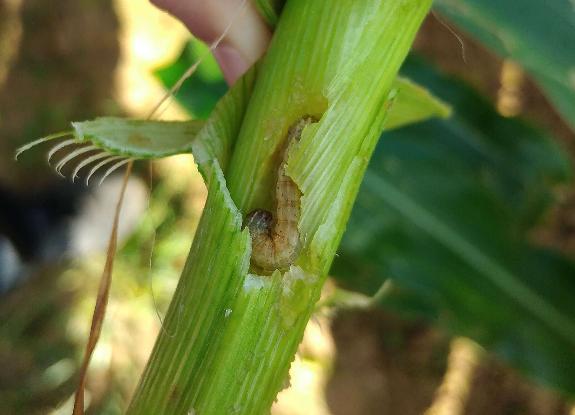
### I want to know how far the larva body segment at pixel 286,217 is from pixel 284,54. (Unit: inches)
The distance separating the larva body segment at pixel 286,217 and pixel 284,54 is roughly 0.9 inches.

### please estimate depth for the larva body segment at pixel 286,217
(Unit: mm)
Seen from the camera, the larva body segment at pixel 286,217 lies at a depth of 74 millimetres.

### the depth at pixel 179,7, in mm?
The distance from the camera to pixel 179,7 is 101 millimetres.

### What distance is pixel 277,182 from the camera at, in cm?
The depth of pixel 277,182 is 7.2 centimetres.

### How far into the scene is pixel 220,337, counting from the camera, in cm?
The camera sees pixel 220,337 at a depth of 6.6 centimetres.

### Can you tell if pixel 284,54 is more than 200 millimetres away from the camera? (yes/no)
no

